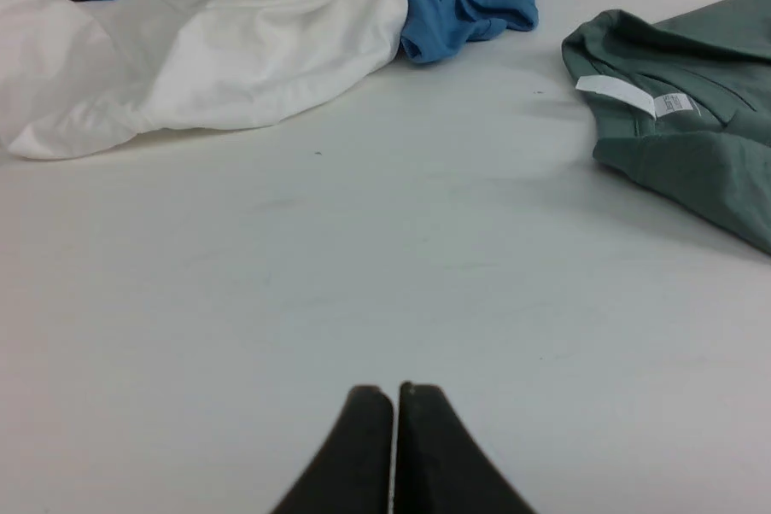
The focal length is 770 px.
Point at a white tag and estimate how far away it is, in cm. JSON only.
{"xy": [601, 84], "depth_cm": 44.3}
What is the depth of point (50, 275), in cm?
34.6
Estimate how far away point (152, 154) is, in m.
0.42
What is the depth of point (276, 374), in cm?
30.1
